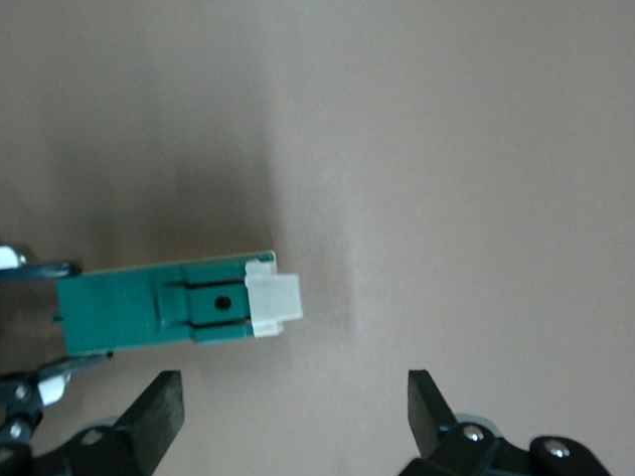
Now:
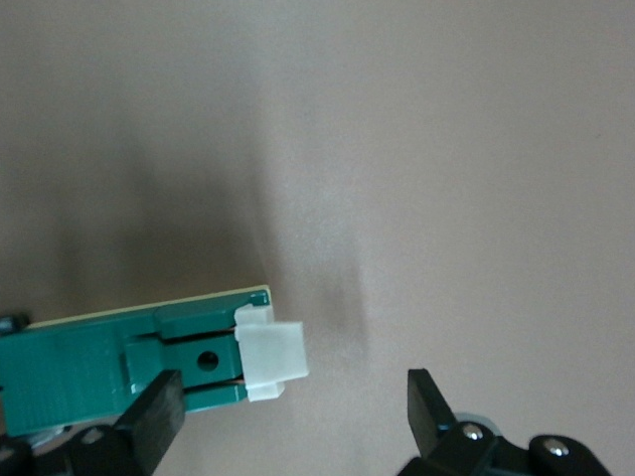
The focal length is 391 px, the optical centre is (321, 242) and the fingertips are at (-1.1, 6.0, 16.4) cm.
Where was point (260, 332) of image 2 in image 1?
[265, 280]
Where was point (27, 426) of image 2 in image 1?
[81, 348]
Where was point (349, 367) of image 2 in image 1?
[340, 324]
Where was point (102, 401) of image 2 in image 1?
[138, 332]
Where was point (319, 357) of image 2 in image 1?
[315, 314]
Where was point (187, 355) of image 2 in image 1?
[207, 298]
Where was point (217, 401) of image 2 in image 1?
[229, 335]
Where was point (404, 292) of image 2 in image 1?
[390, 263]
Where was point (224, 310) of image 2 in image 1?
[237, 263]
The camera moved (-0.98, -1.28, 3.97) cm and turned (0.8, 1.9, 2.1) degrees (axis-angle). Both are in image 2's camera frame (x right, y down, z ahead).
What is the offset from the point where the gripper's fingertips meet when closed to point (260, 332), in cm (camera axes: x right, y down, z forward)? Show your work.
Same point in image 1: (265, 280)
Lens distortion: small
Corrected for the turn = (265, 280) rotated by (-0.8, -1.9, -2.1) degrees = (253, 288)
Shift in y = 288 - 332 = -44 px
Pixels from centre = 288 - 242 = 46 px
Depth = (focal length · move down - pixels from centre · move ahead) / shift = (391 · (-1.28) - 46 · 3.97) / (-44) = (-500.48 - 182.62) / (-44) = -683.1 / (-44) = 15.5 cm
Right of the camera = (x - centre x) · depth / focal length = (260 - 321) · 15.5 / 391 = -2.4 cm
Down from the camera = (y - centre y) · depth / focal length = (332 - 242) · 15.5 / 391 = 3.6 cm
From the fingertips = (right, down, depth) - fingertips = (-2.4, 3.6, 15.5) - (-1.1, 6.0, 16.4) = (-1.3, -2.4, -0.9) cm
Would the fingertips close on that exact spot? no
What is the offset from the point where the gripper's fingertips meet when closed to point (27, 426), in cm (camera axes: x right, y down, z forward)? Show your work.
Same point in image 1: (81, 348)
Lens distortion: small
Corrected for the turn = (81, 348) rotated by (-0.8, -1.9, -2.1) degrees = (66, 365)
Shift in y = 365 - 426 = -61 px
Pixels from centre = 365 - 242 = 123 px
Depth = (focal length · move down - pixels from centre · move ahead) / shift = (391 · (-1.28) - 123 · 3.97) / (-61) = (-500.48 - 488.31) / (-61) = -988.79 / (-61) = 16.2 cm
Right of the camera = (x - centre x) · depth / focal length = (27 - 321) · 16.2 / 391 = -12.2 cm
Down from the camera = (y - centre y) · depth / focal length = (426 - 242) · 16.2 / 391 = 7.6 cm
From the fingertips = (right, down, depth) - fingertips = (-12.2, 7.6, 16.2) - (-1.1, 6.0, 16.4) = (-11.1, 1.6, -0.2) cm
Would the fingertips close on that exact spot? no
